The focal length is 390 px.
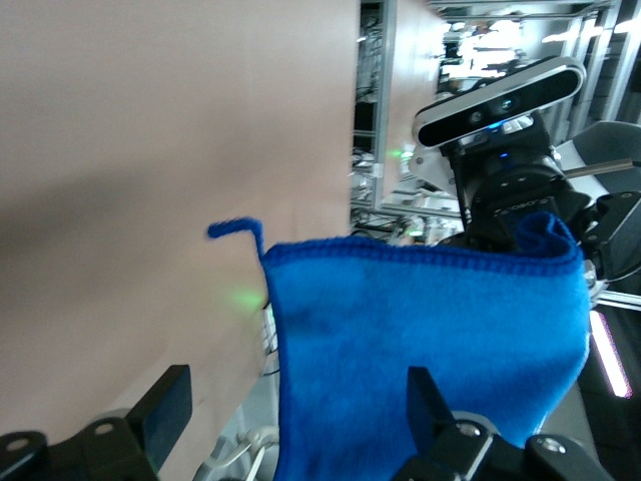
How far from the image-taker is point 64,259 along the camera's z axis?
469mm

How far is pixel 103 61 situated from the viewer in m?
0.477

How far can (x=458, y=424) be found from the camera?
11.1 cm

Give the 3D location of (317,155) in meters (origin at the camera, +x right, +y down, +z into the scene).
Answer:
(-0.018, -0.281, 1.225)

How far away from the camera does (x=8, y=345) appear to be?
0.423 metres

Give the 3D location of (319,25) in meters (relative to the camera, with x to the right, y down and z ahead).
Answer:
(-0.010, -0.613, 1.079)

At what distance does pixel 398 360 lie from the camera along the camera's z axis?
191 millimetres

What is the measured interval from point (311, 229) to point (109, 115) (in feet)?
2.714

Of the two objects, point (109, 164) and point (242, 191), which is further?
point (242, 191)

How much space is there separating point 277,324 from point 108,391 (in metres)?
0.504

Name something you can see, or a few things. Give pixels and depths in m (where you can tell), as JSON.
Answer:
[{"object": "thread tag", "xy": [236, 228]}, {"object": "towel", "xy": [421, 351], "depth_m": 0.190}]

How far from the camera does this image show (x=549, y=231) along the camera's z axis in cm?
20.1

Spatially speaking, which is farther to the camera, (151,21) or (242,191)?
(242,191)

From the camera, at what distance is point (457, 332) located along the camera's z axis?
0.188 m

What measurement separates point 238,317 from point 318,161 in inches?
22.56

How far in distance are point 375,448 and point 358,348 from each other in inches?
1.90

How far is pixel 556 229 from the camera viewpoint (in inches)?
8.05
